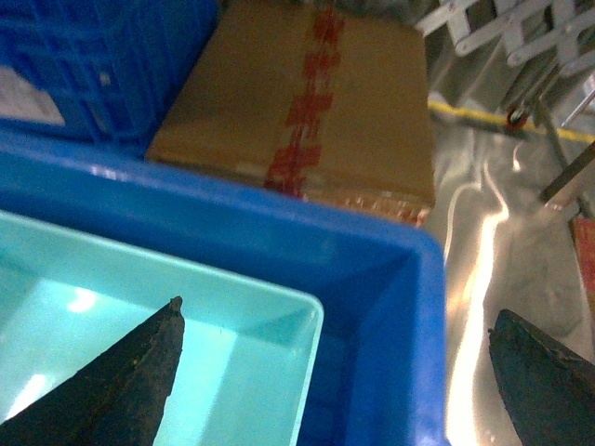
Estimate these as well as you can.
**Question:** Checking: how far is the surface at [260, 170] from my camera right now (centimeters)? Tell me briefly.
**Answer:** Somewhere near 48.1 centimetres.

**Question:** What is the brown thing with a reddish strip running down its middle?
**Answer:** Probably a cardboard box

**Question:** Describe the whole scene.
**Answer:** A blue bin with a pale, greenish-white area inside it fills the lower left of the view. Behind it are a brown, box-like object with a reddish strip and another blue crate-like object, with a shiny metallic surface to the right. Two dark gripper fingertips show at the lower edges, and the picture is rather blurry.

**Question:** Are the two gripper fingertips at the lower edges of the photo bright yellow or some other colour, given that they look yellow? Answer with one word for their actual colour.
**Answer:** Black

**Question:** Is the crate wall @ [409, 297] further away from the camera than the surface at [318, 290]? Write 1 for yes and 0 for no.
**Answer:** 0

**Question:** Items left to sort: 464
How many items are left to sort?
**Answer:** There are 464 items left to sort.

